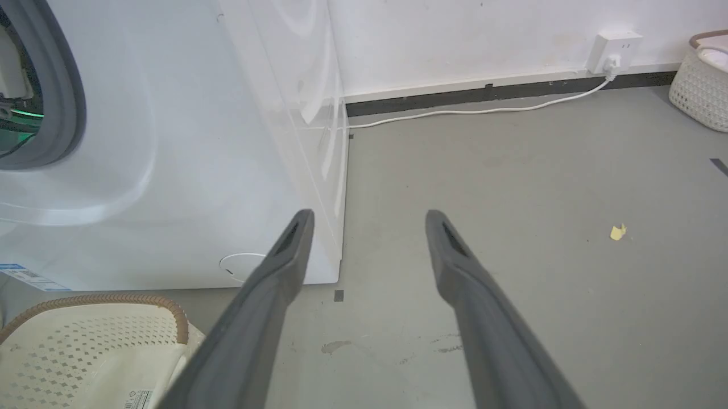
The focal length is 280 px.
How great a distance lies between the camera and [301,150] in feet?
1.019

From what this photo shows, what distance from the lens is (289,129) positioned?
276mm

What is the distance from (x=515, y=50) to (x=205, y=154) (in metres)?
0.741

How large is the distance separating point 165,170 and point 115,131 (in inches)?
2.25

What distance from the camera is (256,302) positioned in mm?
70

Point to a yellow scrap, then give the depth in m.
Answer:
(618, 231), 0.485 m

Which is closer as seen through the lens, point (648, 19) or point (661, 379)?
point (661, 379)

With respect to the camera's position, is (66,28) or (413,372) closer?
(66,28)

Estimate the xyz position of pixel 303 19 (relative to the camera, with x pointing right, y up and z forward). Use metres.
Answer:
(-0.079, 0.249, 0.377)

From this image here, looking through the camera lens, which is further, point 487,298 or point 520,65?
point 520,65

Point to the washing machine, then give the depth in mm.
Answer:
[170,170], 265 mm

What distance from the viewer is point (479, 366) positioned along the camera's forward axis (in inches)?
2.55

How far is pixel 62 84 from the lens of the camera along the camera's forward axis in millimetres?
219

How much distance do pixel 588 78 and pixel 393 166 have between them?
0.571 metres

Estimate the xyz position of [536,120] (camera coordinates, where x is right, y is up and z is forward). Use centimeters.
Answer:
(44.2, 20.5, 69.7)

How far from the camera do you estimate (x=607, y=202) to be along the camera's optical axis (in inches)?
20.66

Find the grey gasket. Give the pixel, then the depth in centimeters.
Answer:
(69,101), 23.1 centimeters

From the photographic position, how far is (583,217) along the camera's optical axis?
1.688 ft

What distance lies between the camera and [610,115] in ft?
2.207

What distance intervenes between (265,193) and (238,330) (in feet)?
0.791

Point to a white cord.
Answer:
(483,112)
